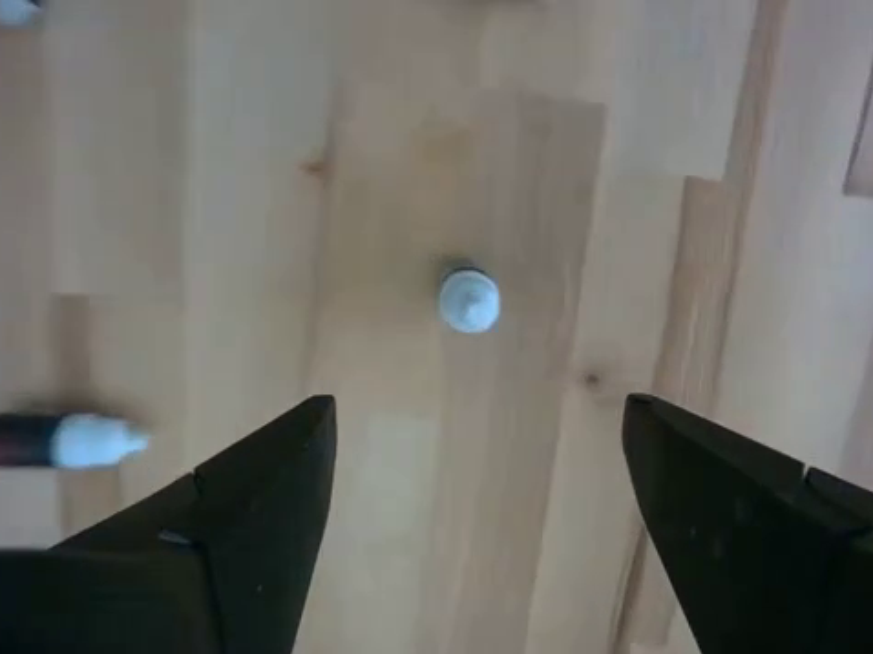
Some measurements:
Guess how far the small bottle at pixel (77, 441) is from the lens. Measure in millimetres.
Close to 192 millimeters.
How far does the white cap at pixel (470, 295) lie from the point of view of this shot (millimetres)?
About 164 millimeters.
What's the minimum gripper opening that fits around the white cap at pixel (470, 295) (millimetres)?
17 millimeters
